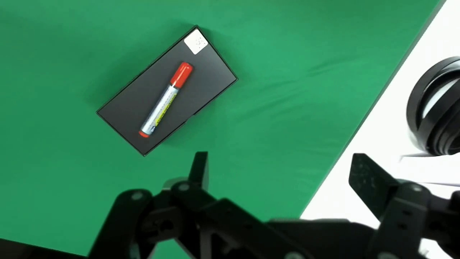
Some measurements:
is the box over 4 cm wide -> Yes.
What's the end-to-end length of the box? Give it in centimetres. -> 19.9
